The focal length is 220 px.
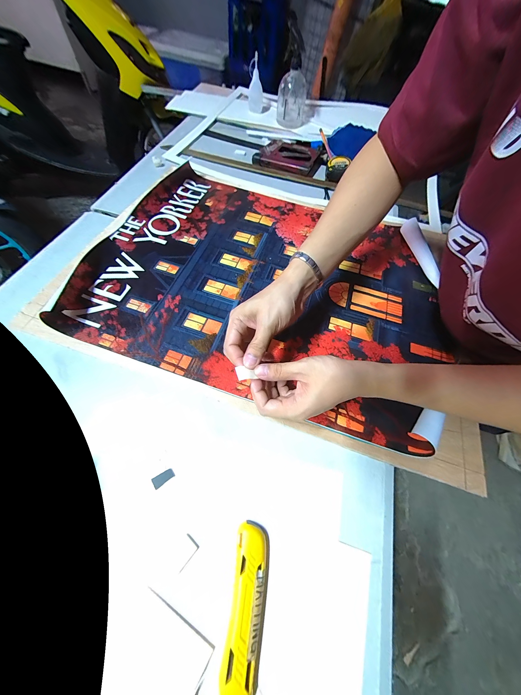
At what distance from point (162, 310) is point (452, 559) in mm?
1342

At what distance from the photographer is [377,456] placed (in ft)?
0.99

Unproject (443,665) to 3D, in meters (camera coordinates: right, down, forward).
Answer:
(0.595, 1.031, 0.711)

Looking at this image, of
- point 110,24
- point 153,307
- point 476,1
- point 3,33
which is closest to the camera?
point 476,1

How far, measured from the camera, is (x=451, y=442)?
0.32m

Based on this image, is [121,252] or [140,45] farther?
[140,45]

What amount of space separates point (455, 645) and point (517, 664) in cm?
23.4

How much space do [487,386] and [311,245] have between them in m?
0.24

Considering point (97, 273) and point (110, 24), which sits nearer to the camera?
point (97, 273)

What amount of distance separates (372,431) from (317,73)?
2.50m

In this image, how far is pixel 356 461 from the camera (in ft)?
0.99

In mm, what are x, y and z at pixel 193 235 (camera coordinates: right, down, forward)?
(-142, -238, 466)

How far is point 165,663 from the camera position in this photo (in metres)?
0.21

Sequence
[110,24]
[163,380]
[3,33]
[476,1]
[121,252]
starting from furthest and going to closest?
[3,33] > [110,24] > [121,252] > [163,380] > [476,1]

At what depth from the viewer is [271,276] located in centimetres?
43.1

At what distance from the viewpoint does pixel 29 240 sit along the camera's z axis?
0.94m

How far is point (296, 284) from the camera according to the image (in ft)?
0.89

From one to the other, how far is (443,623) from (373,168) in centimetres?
137.3

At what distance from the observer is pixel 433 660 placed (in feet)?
2.34

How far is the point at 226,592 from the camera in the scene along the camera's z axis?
0.747ft

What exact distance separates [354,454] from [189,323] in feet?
1.06

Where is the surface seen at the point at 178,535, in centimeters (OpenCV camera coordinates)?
(-9.5, 21.9, 25.5)

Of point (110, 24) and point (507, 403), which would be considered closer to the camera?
point (507, 403)
